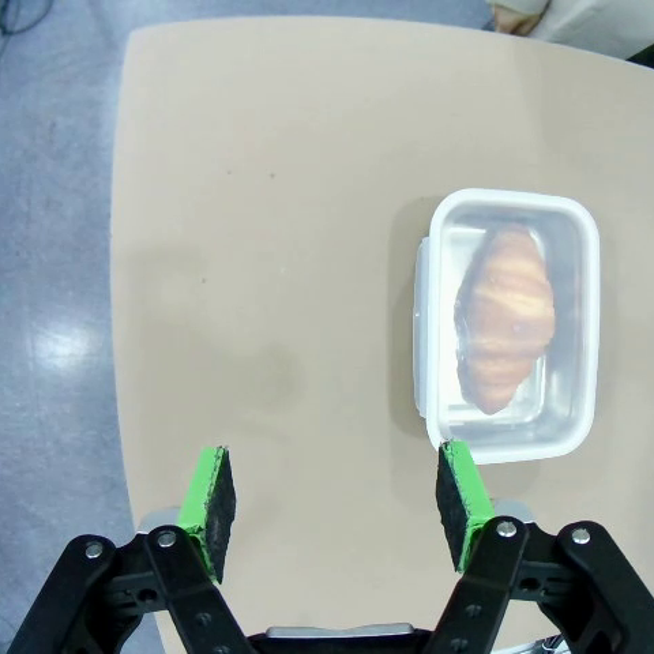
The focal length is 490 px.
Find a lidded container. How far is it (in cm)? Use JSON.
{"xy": [511, 324], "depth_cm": 38.2}
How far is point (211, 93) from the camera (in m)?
0.348
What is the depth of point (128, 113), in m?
0.340
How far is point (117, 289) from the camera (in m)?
0.351
